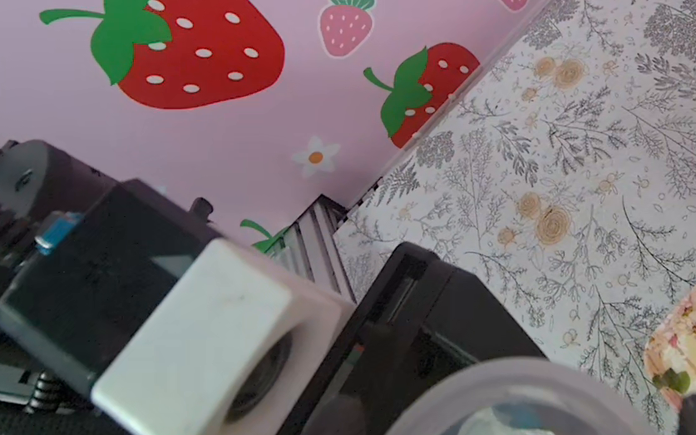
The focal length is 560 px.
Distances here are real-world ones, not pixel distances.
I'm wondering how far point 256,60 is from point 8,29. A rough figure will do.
~22 centimetres
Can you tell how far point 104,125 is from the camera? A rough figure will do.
~72 centimetres
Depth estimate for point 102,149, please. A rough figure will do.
~74 centimetres
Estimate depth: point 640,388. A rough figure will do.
~43 centimetres
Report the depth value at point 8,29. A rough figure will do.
~64 centimetres
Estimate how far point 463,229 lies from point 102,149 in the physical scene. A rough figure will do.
~42 centimetres
